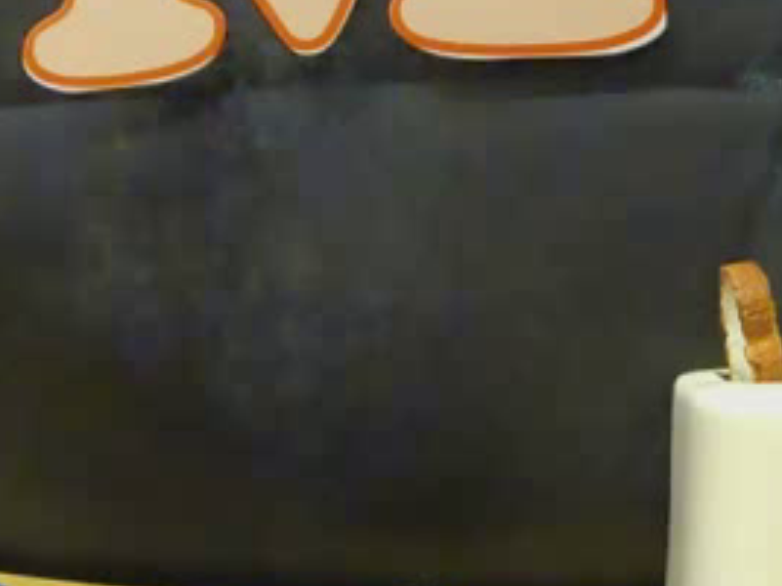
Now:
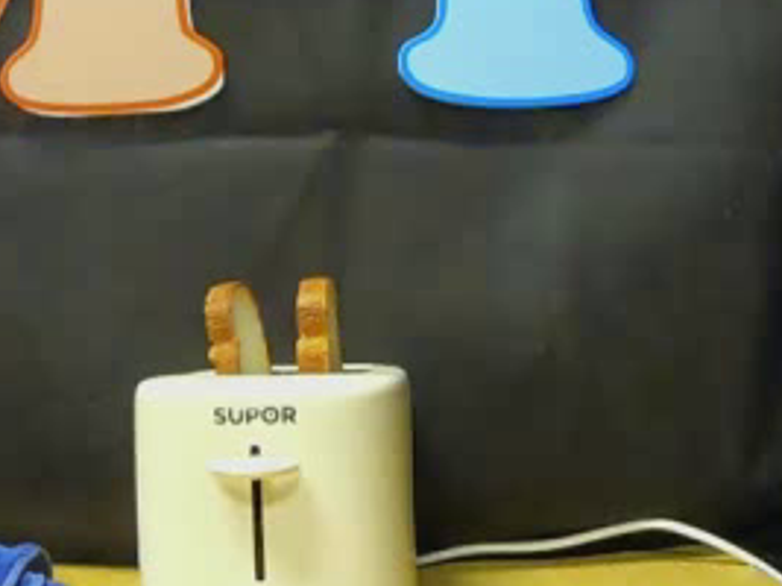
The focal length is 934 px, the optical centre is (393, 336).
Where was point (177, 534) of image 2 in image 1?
out of view
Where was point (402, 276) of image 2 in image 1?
out of view
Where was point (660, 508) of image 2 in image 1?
out of view
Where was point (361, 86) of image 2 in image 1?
out of view
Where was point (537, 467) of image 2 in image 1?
out of view
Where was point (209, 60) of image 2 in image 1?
out of view
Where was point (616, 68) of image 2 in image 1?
out of view
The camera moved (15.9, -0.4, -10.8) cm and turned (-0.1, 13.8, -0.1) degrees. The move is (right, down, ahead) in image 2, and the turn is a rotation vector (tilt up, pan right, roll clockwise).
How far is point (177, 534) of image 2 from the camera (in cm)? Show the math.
Same point in image 1: out of view, so can't triangulate
Depth by eye ≈ 42.8 cm
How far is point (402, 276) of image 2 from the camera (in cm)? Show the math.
Same point in image 1: out of view, so can't triangulate
Depth by eye ≈ 66.2 cm
